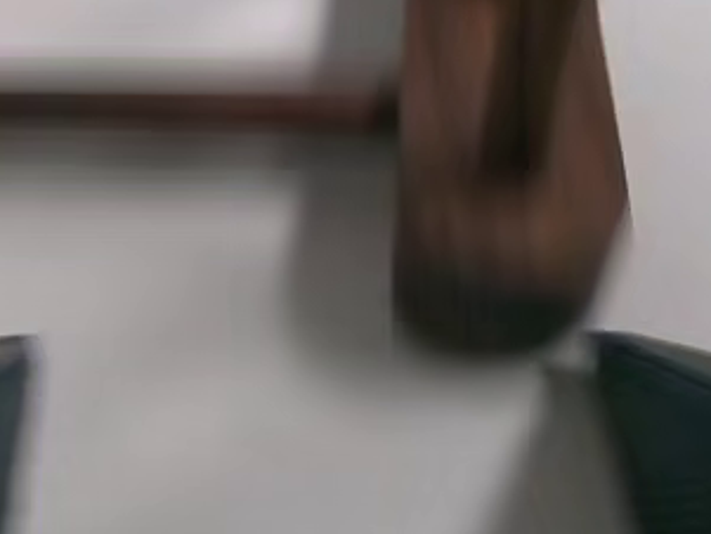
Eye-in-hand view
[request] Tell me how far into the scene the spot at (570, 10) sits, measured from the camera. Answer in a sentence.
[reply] Relative to the camera, the spot at (570, 10) sits at a depth of 91 mm.
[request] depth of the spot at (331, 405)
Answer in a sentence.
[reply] In this image, the depth of the spot at (331, 405) is roughly 105 mm.
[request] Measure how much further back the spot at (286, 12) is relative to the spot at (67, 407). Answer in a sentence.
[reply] The camera's distance to the spot at (286, 12) is greater than its distance to the spot at (67, 407) by 47 mm.
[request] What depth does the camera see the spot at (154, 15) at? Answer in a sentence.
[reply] The camera sees the spot at (154, 15) at a depth of 151 mm.
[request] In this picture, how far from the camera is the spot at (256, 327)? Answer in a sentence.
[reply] The spot at (256, 327) sits 111 mm from the camera.
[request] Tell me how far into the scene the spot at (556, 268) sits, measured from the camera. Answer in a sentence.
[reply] The spot at (556, 268) is at a depth of 100 mm.
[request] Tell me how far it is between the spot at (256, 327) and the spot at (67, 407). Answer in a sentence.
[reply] A string stretched from the spot at (256, 327) to the spot at (67, 407) would measure 24 mm.
